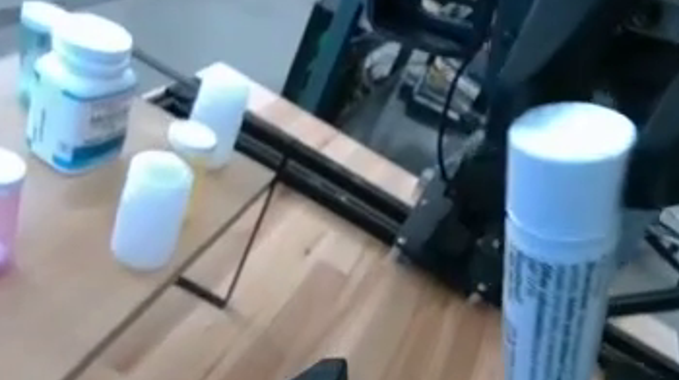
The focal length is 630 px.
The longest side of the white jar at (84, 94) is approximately 3.6 inches.
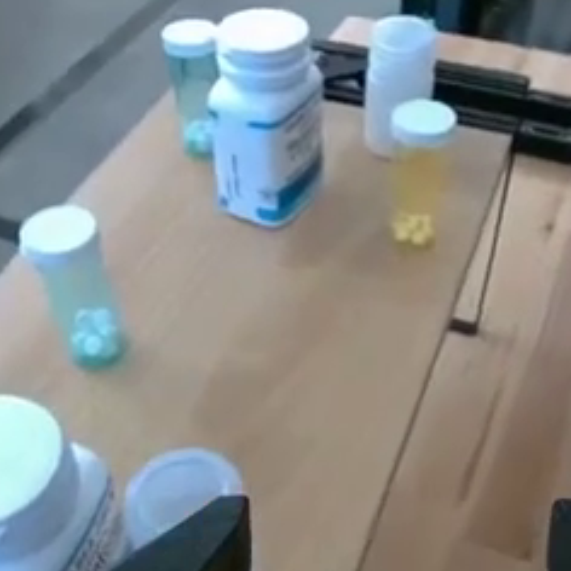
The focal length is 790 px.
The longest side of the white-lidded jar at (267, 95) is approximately 3.6 inches.
